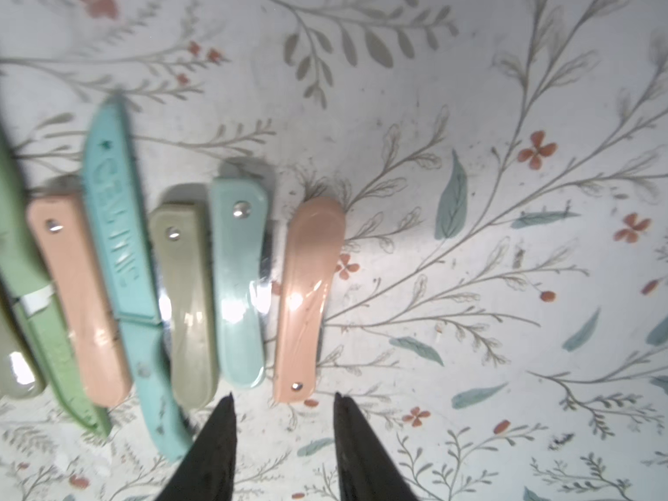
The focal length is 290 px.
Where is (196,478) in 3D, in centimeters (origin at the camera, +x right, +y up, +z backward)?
(-3.0, -4.6, -6.0)

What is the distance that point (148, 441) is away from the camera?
15.6cm

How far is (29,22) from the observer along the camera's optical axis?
8.1cm

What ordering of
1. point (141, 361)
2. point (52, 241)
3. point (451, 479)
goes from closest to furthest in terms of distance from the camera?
point (52, 241) → point (141, 361) → point (451, 479)

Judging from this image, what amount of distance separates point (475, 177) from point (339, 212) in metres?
0.057

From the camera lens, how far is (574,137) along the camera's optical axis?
0.428 ft

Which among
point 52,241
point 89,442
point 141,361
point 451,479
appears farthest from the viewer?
point 451,479

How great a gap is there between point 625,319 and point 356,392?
14.0cm

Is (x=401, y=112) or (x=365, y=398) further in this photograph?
(x=365, y=398)

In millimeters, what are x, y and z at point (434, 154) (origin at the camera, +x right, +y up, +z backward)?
(38, 35, -122)

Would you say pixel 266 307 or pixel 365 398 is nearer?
pixel 266 307

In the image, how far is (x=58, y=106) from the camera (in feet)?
0.296

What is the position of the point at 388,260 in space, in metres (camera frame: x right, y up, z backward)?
(0.023, -0.004, -0.137)

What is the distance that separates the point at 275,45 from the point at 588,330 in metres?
0.195

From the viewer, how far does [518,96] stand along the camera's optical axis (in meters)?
0.120

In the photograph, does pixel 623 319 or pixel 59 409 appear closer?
pixel 59 409

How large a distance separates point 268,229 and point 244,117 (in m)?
0.042

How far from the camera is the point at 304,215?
0.382ft

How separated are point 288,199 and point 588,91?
118 millimetres

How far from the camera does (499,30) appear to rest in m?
0.110

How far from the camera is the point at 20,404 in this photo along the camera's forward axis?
0.434ft

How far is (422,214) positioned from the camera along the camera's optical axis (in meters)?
0.131
